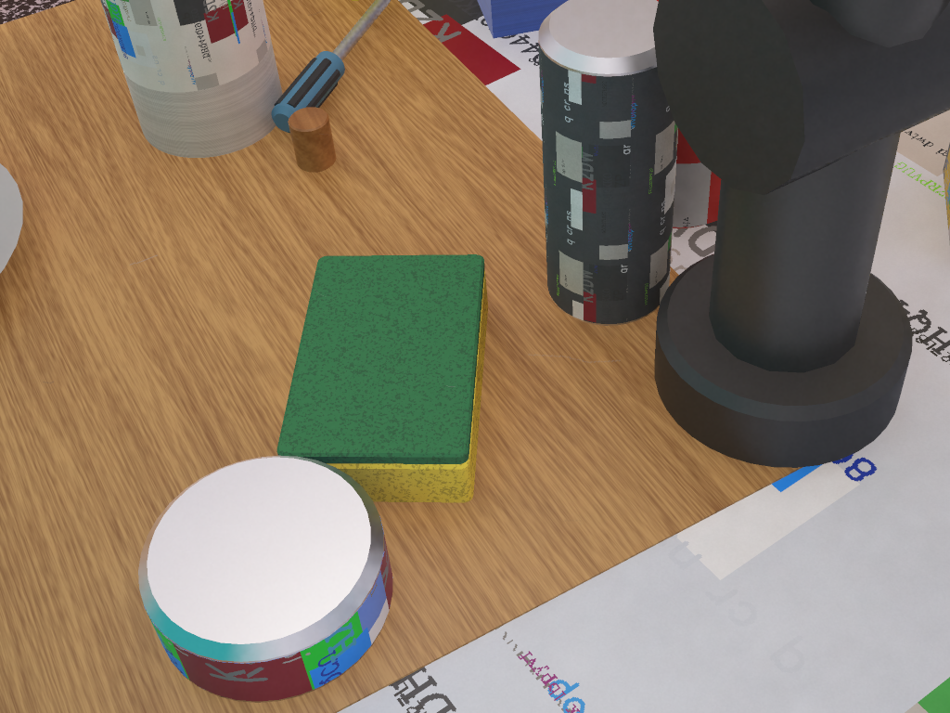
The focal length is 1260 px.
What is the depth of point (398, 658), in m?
0.439
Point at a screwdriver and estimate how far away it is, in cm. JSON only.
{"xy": [322, 72], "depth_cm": 66.1}
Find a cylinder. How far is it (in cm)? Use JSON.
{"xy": [312, 139], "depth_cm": 61.5}
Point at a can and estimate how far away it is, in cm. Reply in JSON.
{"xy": [267, 578], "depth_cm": 42.4}
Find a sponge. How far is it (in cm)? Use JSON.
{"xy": [392, 374], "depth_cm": 49.0}
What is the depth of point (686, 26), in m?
0.393
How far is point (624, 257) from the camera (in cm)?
50.9
